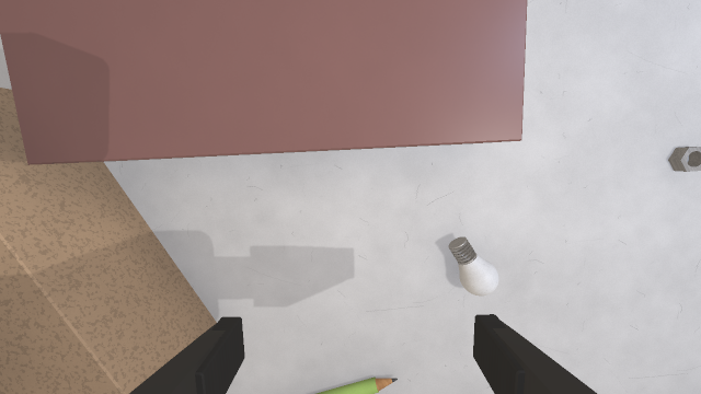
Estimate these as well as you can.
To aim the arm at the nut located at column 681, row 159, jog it 21.5cm to the right and 6.9cm up.
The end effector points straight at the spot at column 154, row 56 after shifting 9.8cm to the left and 11.9cm up.
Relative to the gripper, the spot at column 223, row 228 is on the left.
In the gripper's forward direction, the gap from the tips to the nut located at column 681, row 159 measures 9.2cm.
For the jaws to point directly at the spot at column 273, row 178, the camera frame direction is up.
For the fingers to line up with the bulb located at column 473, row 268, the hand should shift 7.8cm to the right.
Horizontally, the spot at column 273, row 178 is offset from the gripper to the left.
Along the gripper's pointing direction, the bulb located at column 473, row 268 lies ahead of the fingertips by 8.1cm.
